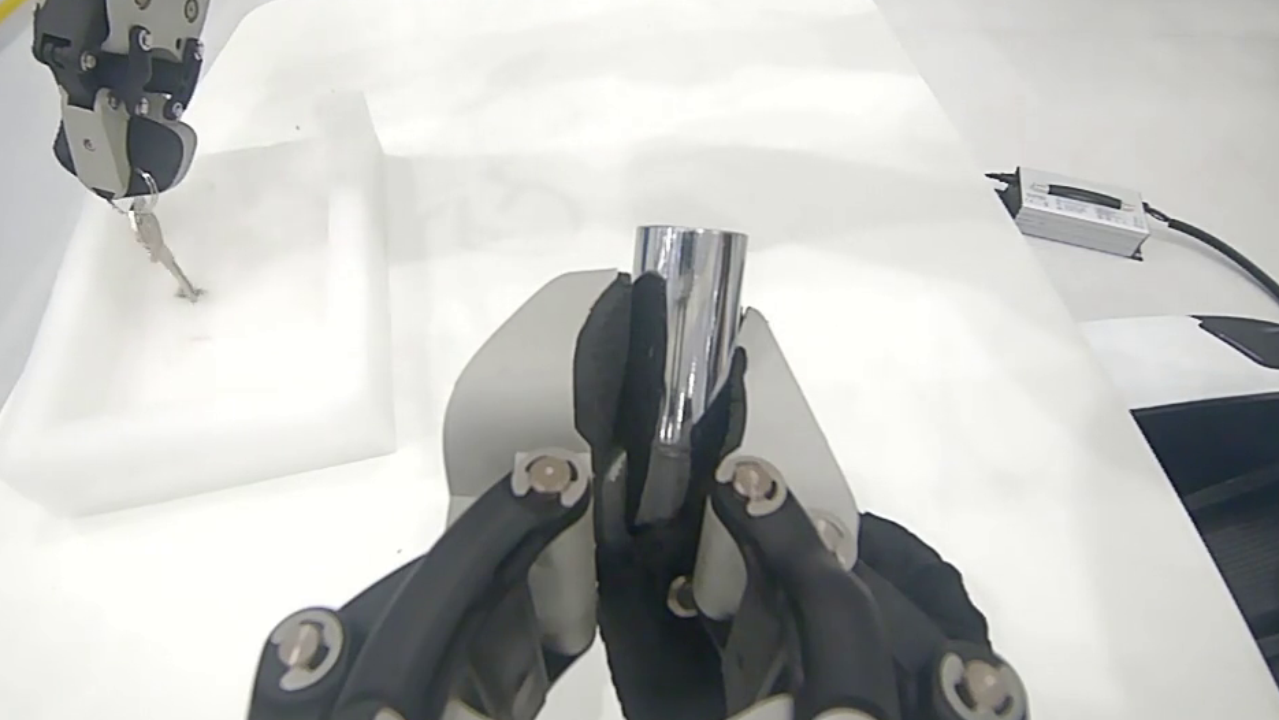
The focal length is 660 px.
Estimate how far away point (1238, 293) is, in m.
1.226
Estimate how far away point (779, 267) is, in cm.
40.3
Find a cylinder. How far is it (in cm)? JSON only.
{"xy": [699, 266], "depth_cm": 10.9}
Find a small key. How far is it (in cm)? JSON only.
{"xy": [145, 225], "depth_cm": 32.5}
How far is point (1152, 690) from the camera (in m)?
0.251
